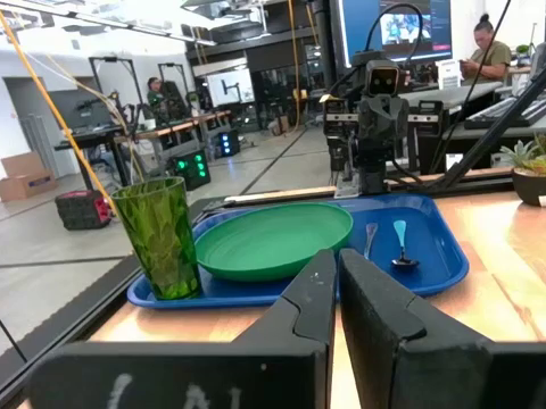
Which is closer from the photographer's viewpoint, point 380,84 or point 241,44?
point 380,84

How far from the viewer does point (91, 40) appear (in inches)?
218.47

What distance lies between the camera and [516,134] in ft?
2.466

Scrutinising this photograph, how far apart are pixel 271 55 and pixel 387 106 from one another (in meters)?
5.405

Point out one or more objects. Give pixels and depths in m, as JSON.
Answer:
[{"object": "tray", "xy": [444, 267], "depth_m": 0.452}]

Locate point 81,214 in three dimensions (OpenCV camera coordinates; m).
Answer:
(-2.032, 0.104, 4.085)

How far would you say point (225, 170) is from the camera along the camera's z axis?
17.050ft

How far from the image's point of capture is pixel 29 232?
4430mm

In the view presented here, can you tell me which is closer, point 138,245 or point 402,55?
point 138,245

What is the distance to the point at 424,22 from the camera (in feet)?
4.169

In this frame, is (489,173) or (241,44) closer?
(489,173)

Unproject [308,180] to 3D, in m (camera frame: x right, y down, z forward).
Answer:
(0.393, -0.264, 3.976)

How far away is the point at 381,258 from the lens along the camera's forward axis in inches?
20.00

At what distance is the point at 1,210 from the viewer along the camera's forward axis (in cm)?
540.0

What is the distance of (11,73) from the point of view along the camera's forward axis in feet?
18.778

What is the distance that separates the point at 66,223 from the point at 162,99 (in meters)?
2.221

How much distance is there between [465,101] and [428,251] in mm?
636

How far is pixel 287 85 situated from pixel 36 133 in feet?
12.731
